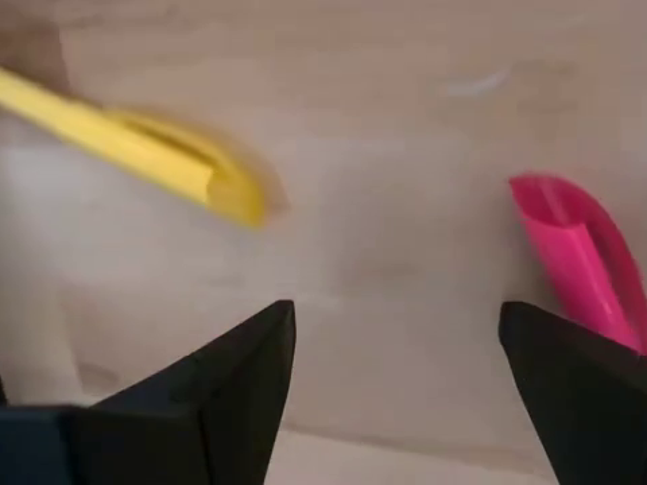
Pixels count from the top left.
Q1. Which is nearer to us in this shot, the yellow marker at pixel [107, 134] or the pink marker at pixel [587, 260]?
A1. It's the pink marker.

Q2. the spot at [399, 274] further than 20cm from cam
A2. no

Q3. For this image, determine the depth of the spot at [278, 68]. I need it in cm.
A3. 11.5cm, roughly.

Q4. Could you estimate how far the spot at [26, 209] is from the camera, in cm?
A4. Somewhere near 16.0cm.

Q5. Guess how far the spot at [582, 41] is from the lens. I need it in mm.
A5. 90mm.

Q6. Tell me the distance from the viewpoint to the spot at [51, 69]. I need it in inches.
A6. 5.5in.

